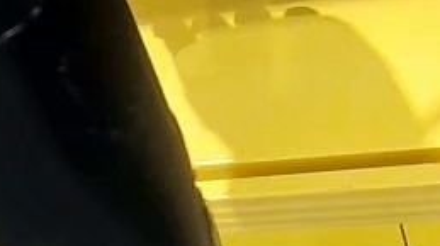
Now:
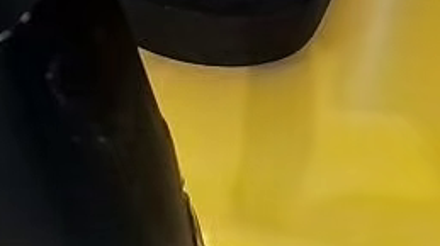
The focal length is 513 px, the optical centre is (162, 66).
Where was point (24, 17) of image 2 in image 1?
on the gripper
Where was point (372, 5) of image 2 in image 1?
out of view
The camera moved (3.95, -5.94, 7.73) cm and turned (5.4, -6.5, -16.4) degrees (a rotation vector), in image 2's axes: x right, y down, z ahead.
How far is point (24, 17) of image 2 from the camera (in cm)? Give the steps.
Match in image 1: it moves with the camera, so can't triangulate
Depth by eye ≈ 5.4 cm
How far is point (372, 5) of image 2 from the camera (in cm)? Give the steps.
Match in image 1: out of view, so can't triangulate
Depth by eye ≈ 34.0 cm
